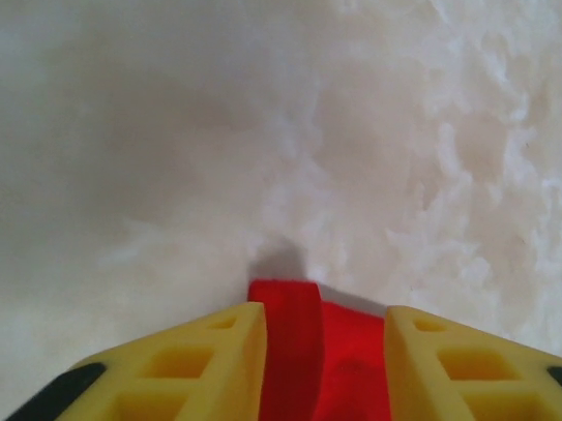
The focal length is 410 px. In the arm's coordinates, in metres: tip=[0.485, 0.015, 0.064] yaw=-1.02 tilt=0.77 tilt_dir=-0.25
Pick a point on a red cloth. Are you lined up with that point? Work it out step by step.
Red cloth: at (325, 374)
Going straight down, the gripper lands at: (243, 287)
Error right in the image ≈ 0.027 m
Error up in the image ≈ -0.032 m
Image right, in the arm's axes = (cos(yaw), sin(yaw)) = (cos(-1.02), sin(-1.02)) = (0.523, -0.852)
Image up, in the arm's axes = (-sin(yaw), cos(yaw)) = (0.852, 0.523)
Move = error right · image right + error up · image up = 0.027 · (0.523, -0.852) + (-0.032) · (0.852, 0.523) = (-0.013, -0.040) m
Goal = tip + move = (0.485, 0.015) + (-0.013, -0.040) = (0.472, -0.025) m
Distance to move = √((-0.013)² + (-0.040)²) = 0.042 m
Lined up (within 0.02 m)? 0.042 ≥ 0.02, so no
